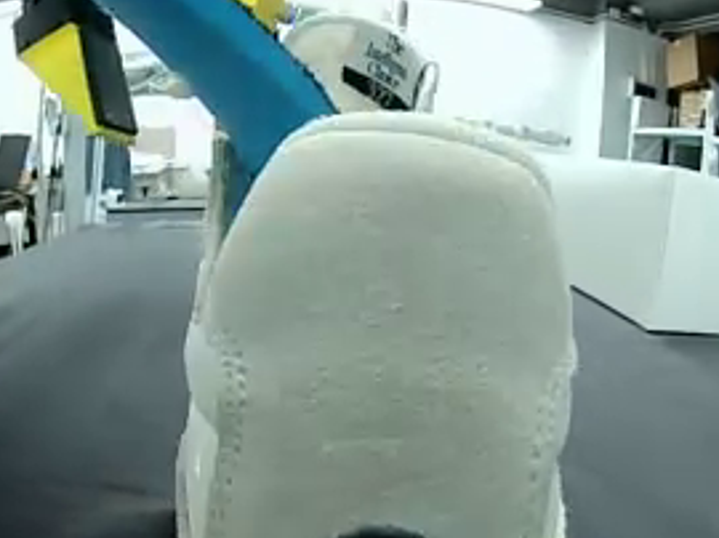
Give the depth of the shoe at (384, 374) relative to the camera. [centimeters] Roughly 7.0 cm.
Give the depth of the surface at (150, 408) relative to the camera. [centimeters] Roughly 23.7 cm.
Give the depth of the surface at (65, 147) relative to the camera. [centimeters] Roughly 193.0 cm.
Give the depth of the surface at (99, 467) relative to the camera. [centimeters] Roughly 18.5 cm.
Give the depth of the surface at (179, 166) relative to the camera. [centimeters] Roughly 452.6 cm.
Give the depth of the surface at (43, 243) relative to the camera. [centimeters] Roughly 72.4 cm.
